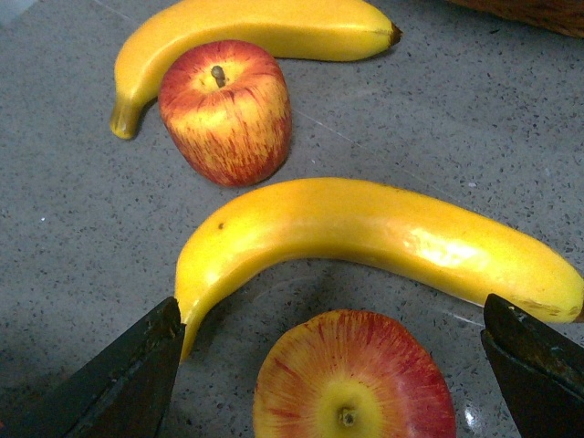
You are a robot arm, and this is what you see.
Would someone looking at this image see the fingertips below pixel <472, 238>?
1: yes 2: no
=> 1
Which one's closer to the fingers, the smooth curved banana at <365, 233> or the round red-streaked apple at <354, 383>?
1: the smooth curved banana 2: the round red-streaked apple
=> 2
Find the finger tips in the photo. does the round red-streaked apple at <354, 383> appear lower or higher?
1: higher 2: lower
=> 2
